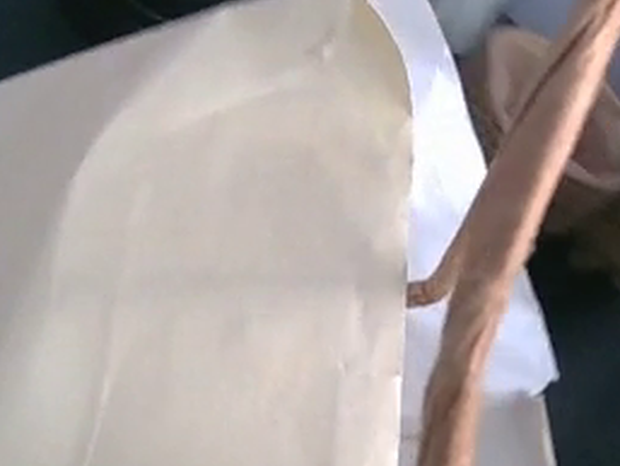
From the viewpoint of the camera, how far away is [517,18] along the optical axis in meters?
0.81

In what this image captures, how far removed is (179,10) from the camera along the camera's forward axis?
49.2 cm

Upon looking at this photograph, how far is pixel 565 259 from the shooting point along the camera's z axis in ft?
2.06

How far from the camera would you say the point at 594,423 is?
561 millimetres

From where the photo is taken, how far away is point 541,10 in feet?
2.60
